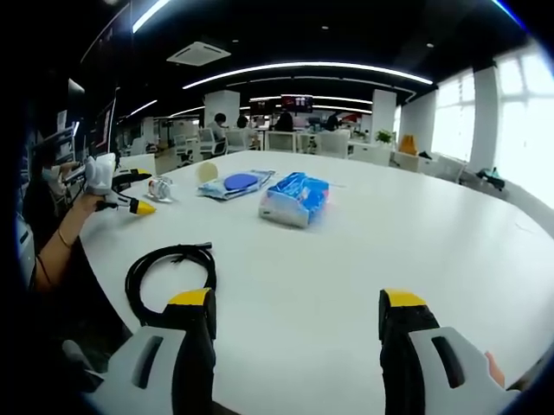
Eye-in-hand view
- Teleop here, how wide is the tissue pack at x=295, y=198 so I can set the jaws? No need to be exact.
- About 12 centimeters across.
